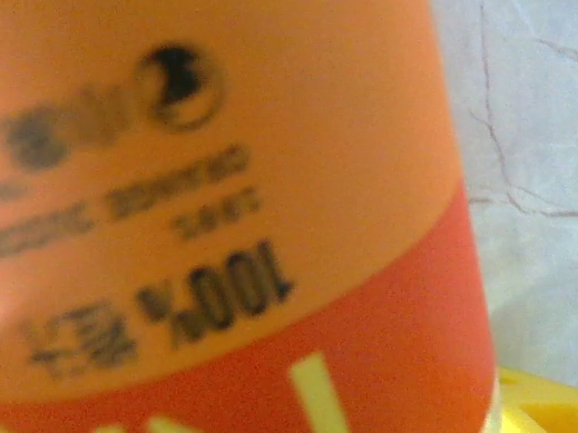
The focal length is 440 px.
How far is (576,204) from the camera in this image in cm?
8.0

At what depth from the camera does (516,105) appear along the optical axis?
0.250 ft

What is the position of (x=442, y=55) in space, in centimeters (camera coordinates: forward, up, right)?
(7.5, 2.8, 2.7)

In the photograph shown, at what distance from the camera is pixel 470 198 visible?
0.08 meters

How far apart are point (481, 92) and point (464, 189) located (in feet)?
0.06

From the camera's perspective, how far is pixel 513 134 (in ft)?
0.25

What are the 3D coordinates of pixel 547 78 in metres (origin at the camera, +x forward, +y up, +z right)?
(0.074, 0.024, 0.044)

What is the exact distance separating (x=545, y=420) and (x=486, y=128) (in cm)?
5.0

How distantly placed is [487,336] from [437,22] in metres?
0.06

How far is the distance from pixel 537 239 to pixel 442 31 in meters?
0.04

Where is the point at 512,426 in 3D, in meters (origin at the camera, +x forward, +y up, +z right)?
(0.064, -0.031, 0.033)

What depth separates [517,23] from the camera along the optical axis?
0.07m

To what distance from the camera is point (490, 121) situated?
77 mm

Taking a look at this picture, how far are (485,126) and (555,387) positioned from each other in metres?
0.05

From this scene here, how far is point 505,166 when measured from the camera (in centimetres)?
7.9

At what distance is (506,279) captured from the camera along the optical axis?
85 millimetres

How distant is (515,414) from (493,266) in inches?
1.08

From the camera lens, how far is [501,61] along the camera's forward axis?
0.07m
